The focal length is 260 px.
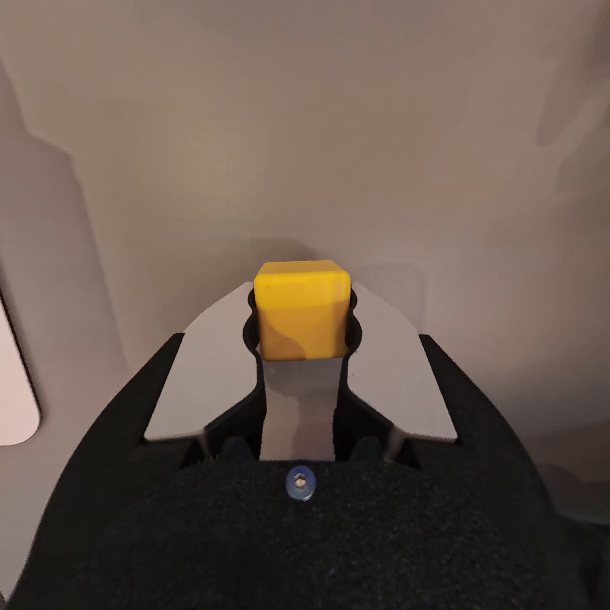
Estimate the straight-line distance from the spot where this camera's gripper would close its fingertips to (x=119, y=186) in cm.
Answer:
12.1

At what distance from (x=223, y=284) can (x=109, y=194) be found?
81 mm

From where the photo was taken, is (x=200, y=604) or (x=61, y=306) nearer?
(x=200, y=604)

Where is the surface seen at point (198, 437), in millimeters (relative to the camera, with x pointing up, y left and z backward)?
(-32, 25, -61)

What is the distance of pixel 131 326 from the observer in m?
0.171

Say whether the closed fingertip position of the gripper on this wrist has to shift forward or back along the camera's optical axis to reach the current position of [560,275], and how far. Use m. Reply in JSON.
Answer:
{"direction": "forward", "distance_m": 0.028}

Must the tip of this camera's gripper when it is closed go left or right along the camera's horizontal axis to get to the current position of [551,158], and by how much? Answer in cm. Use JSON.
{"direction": "right", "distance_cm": 14.7}

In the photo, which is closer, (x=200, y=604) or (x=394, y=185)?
(x=200, y=604)

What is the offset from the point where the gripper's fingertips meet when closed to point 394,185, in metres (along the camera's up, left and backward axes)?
(0.062, -0.055, -0.010)

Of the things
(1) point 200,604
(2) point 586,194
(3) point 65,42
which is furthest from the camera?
(2) point 586,194

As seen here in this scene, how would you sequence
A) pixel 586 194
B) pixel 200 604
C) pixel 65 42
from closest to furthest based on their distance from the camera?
pixel 200 604 < pixel 65 42 < pixel 586 194

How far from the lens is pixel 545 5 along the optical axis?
13.1 centimetres

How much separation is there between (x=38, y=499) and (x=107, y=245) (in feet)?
0.734

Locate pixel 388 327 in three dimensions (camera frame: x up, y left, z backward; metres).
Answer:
(-0.008, -0.031, -0.095)

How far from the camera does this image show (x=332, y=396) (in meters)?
0.192

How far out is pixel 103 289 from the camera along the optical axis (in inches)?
6.45

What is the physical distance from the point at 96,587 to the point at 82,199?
181 mm

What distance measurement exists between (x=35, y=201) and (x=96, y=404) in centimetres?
13.8

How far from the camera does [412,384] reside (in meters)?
0.073

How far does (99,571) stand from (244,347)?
0.179ft

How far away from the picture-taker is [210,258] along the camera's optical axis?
16.1 centimetres

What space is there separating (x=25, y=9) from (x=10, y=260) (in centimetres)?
12.9

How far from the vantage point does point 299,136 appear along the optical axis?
0.144 meters

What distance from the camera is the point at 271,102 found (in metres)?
0.139

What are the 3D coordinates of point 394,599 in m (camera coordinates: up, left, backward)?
(-0.042, -0.013, -0.037)

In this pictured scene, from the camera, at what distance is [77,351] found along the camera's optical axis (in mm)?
175

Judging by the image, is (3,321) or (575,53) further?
(3,321)
